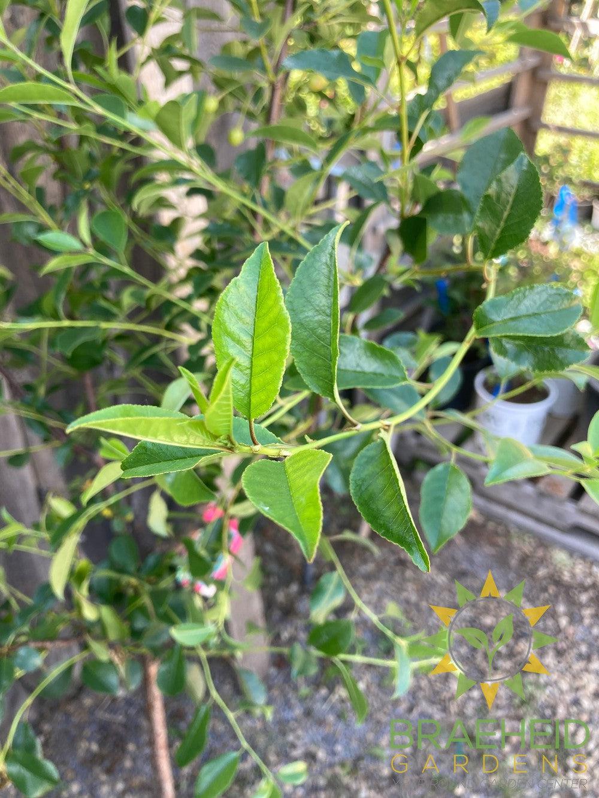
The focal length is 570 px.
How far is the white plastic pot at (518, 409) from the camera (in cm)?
158.4
